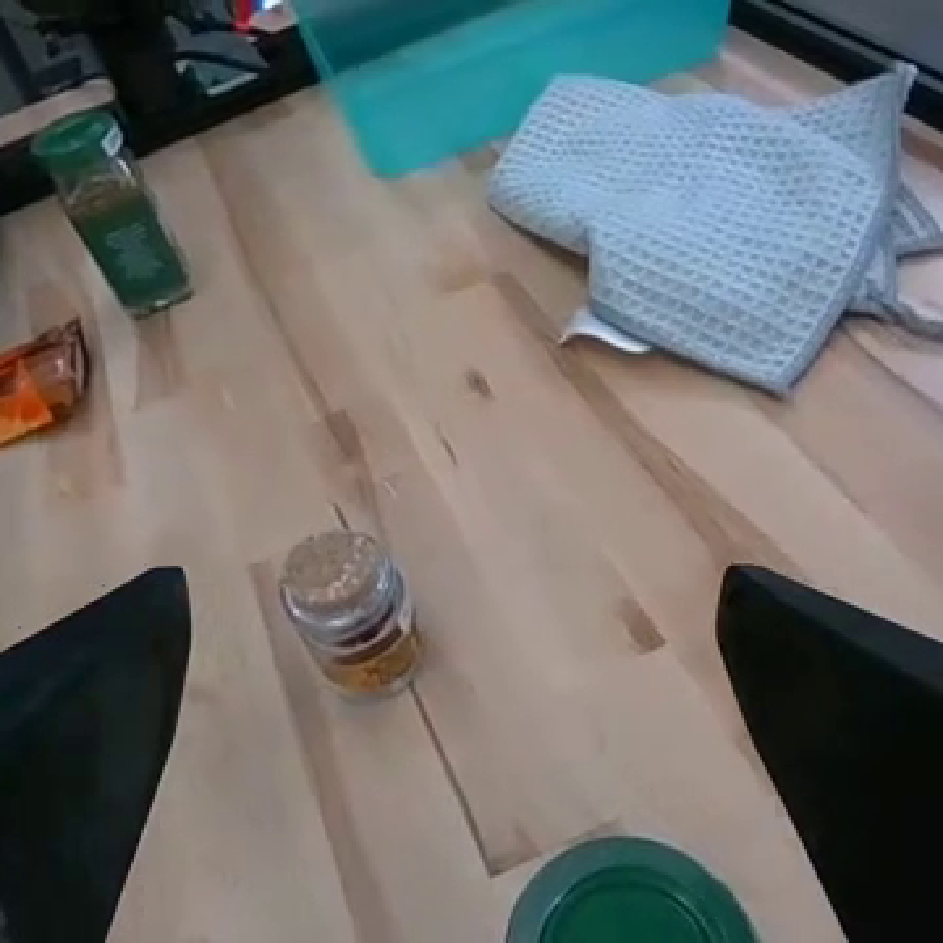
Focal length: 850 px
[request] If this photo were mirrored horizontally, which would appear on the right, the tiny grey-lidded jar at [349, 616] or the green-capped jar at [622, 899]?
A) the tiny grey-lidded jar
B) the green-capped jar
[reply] A) the tiny grey-lidded jar
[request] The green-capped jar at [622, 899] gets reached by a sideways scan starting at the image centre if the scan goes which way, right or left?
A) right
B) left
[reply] A) right
